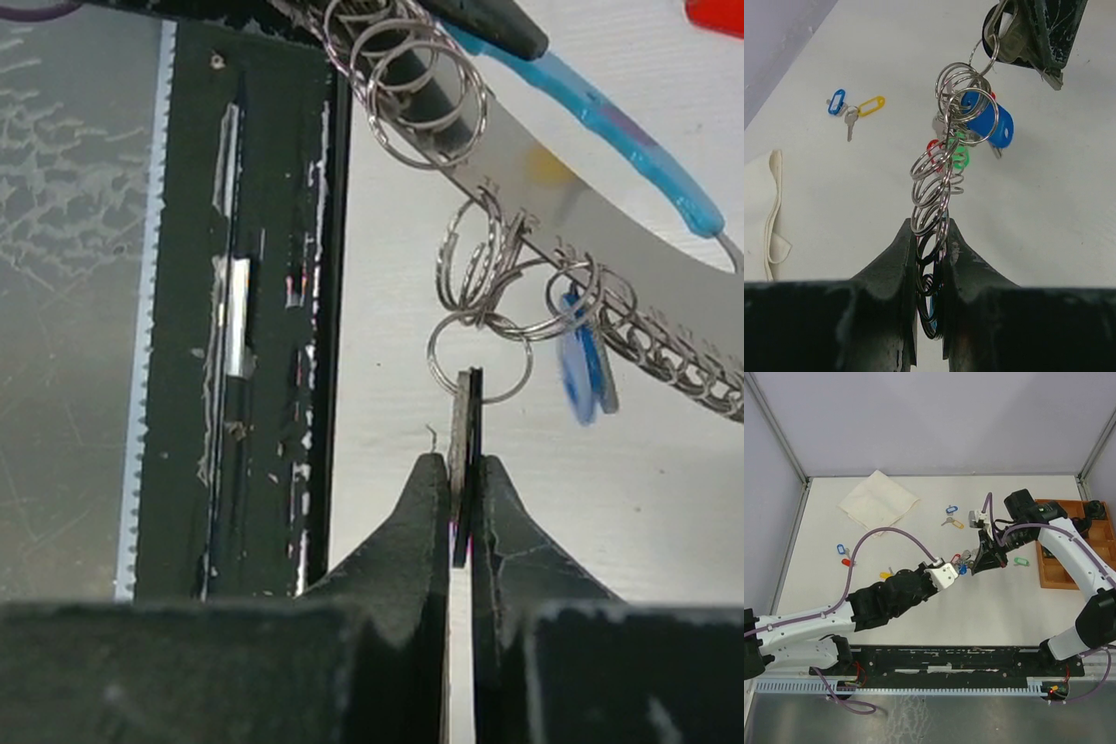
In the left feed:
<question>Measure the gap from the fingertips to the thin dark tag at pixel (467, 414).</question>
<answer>Approx. 2.7 cm.</answer>
